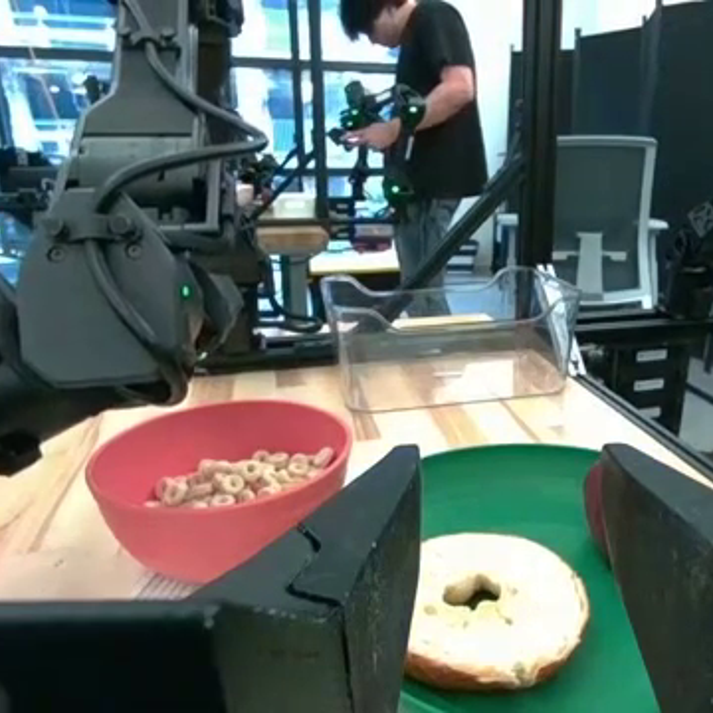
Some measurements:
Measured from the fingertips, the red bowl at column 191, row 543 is 272 millimeters away.
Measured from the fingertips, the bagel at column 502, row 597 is 238 millimeters away.
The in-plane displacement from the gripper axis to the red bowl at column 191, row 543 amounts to 145 millimeters to the left and 143 millimeters down.
